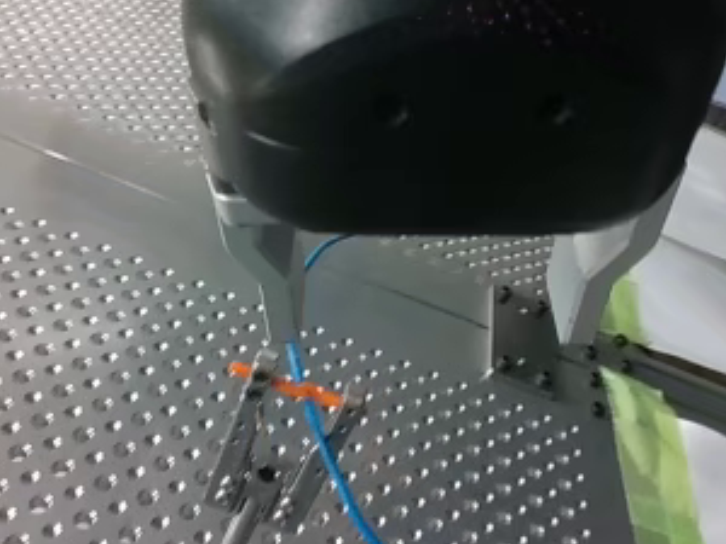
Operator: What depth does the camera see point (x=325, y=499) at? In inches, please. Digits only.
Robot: 14.5
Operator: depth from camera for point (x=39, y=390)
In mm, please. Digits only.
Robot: 361
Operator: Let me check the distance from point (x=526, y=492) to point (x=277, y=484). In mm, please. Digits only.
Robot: 241
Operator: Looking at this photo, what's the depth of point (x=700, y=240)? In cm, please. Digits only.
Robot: 78.8
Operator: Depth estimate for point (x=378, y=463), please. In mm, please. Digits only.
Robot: 400
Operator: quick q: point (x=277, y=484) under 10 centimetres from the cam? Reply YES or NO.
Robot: NO
